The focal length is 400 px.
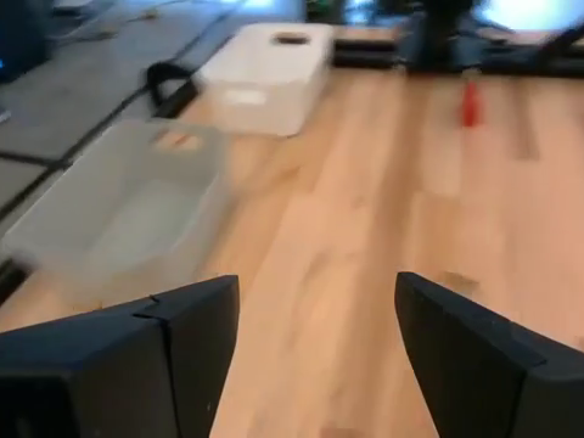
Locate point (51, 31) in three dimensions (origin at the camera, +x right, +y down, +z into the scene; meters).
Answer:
(-2.021, -1.580, 3.237)

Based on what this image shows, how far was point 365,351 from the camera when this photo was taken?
31.1cm

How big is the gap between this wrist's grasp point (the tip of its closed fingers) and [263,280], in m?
0.262

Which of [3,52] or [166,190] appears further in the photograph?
[3,52]

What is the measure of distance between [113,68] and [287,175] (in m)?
2.799

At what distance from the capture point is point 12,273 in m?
0.382

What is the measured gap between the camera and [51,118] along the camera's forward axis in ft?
7.656

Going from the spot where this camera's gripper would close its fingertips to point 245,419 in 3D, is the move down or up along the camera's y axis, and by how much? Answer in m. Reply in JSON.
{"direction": "down", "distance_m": 0.124}

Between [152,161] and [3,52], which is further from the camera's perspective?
[3,52]

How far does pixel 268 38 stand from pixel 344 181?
316mm

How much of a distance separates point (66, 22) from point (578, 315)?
166.76 inches

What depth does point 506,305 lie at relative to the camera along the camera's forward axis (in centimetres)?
33.0

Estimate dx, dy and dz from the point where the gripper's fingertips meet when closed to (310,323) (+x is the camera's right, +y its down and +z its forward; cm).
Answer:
(0.8, 6.7, 22.2)

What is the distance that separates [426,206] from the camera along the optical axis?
0.420 meters

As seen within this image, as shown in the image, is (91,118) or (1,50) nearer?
(91,118)

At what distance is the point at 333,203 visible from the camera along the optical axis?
0.434 meters

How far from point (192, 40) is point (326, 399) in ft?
10.415

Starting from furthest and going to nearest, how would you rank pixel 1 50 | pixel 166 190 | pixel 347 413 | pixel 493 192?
pixel 1 50 → pixel 166 190 → pixel 493 192 → pixel 347 413

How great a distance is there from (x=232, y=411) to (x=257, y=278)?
0.398 feet

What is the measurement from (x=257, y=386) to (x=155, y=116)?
1.409 feet

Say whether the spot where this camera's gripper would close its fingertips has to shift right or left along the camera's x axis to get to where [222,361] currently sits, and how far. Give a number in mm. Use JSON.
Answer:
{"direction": "left", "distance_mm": 23}

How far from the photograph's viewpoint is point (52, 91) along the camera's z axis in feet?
8.500

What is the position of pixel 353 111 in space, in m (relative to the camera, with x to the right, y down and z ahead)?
(0.087, -0.153, 0.565)

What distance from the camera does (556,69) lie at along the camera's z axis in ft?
1.903

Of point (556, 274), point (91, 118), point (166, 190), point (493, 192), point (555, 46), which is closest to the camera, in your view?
point (556, 274)

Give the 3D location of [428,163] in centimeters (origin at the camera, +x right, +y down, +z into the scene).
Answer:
(16.1, -6.5, 46.9)

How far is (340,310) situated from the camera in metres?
0.337
